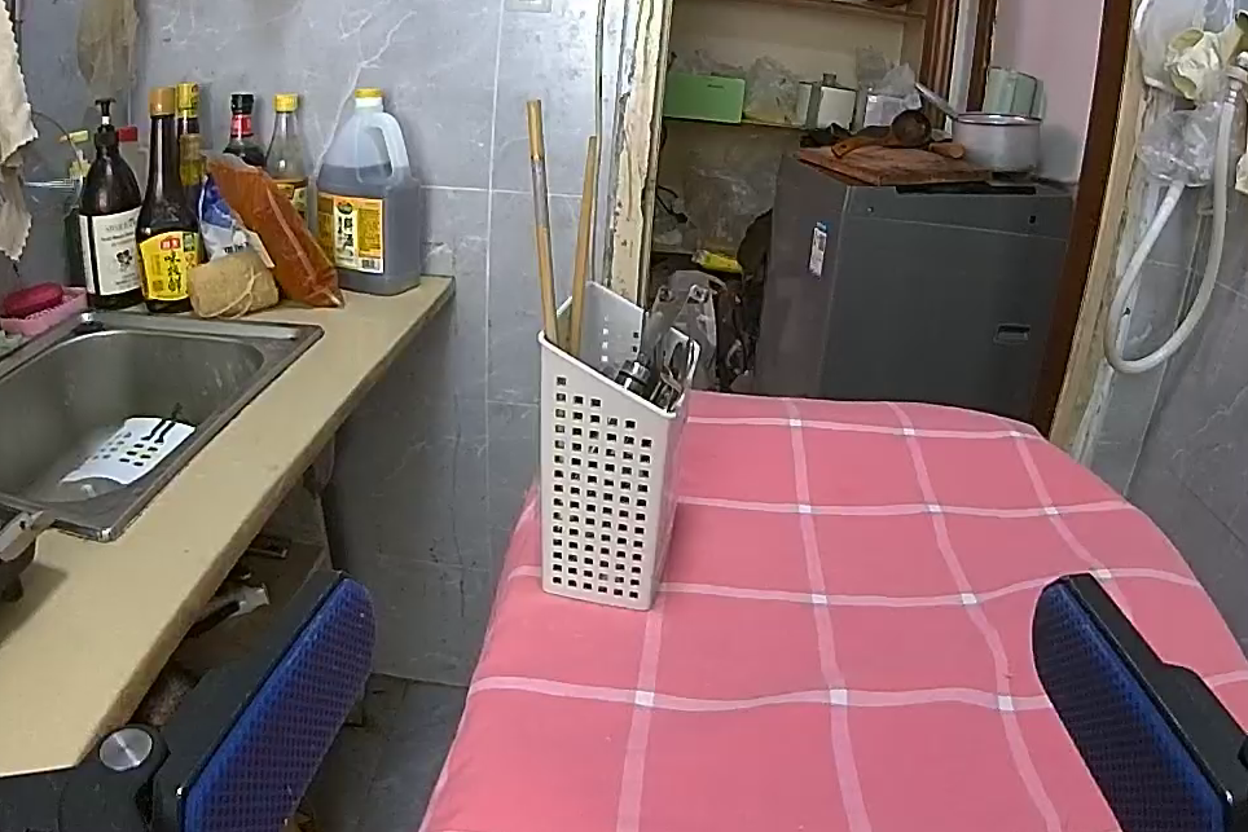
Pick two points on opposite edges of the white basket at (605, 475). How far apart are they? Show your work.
Physical span ≈ 20.0 cm
Opposite edges: (607, 290), (611, 604)
Apparent span = √((611 - 607)² + (604 - 290)²) = 314 px
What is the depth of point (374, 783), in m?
1.040
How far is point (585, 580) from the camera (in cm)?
46.6
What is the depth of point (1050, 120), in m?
1.594
